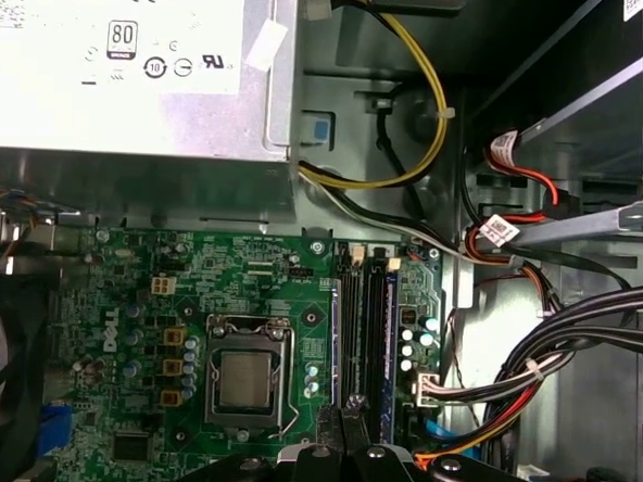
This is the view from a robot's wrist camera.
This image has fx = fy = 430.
Along the camera's viewing axis, the spot at 46,127 is 4.9 inches out.
Looking at the spot at 215,50 and the spot at 532,225, the camera sits closer to the spot at 215,50.
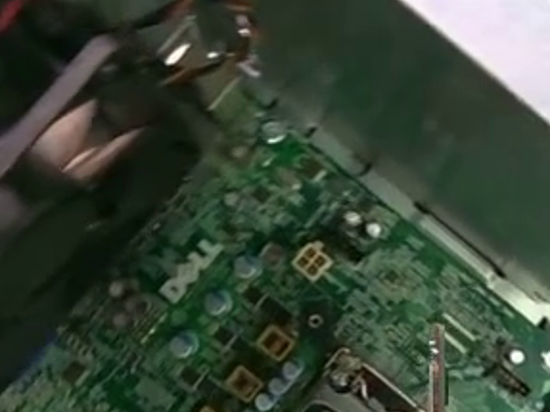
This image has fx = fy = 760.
Along the camera's viewing axis, the spot at 62,227 is 7.3 inches out.
Looking at the spot at 255,60 and the spot at 20,322, the camera sits closer to the spot at 20,322.
